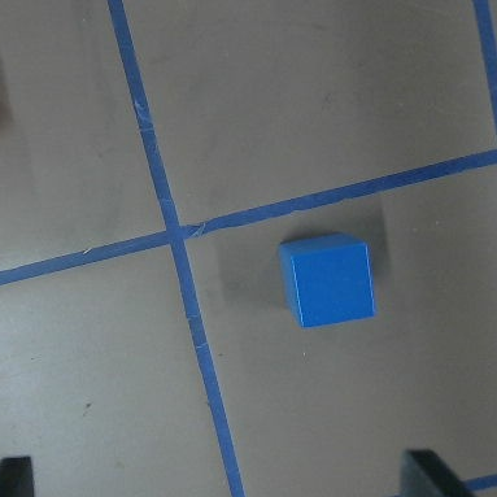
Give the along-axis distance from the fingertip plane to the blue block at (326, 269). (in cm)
Approximately 22.5 centimetres.
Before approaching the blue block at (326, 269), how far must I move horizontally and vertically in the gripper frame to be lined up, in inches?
You'd move 3.4 inches to the right and 1.0 inches up.
